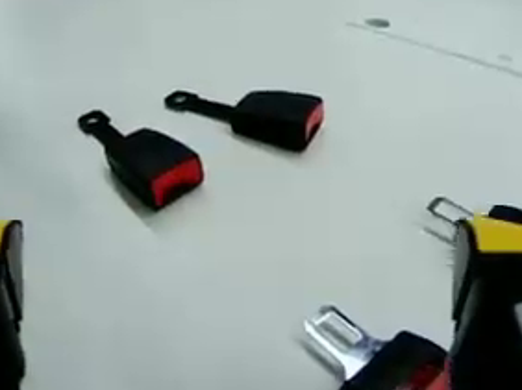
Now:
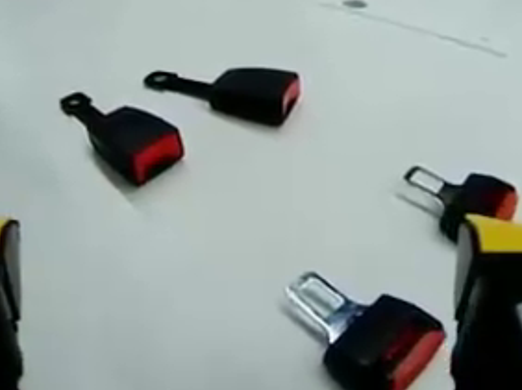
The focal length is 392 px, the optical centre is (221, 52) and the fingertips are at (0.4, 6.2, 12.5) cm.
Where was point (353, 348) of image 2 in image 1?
[369, 384]
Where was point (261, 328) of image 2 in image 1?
[276, 358]
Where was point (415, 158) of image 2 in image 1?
[439, 189]
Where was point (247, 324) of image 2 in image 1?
[261, 354]
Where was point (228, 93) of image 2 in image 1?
[250, 116]
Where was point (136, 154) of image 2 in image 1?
[154, 178]
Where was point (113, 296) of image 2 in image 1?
[127, 320]
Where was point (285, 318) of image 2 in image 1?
[302, 351]
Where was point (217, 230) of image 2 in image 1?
[235, 258]
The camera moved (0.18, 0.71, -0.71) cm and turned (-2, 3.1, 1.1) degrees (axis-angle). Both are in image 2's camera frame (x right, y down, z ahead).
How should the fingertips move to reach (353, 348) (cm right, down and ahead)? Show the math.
Match in image 1: (369, 384)
Lens distortion: too large to triangulate
Depth ≈ 12.7 cm
Right of the camera ≈ 5.8 cm
Down from the camera ≈ 12.9 cm
From the fingertips = (right, down, depth) − fingertips = (5.8, 12.9, 12.7) − (0.4, 6.2, 12.5) = (5.4, 6.7, 0.2) cm
Would closing now pinch that exact spot? no
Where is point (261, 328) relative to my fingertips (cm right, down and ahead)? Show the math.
Match in image 1: (276, 358)
Lens distortion: too large to triangulate
Depth ≈ 16.7 cm
Right of the camera ≈ 2.1 cm
Down from the camera ≈ 14.5 cm
From the fingertips = (right, down, depth) − fingertips = (2.1, 14.5, 16.7) − (0.4, 6.2, 12.5) = (1.7, 8.3, 4.2) cm
Would closing now pinch that exact spot? no
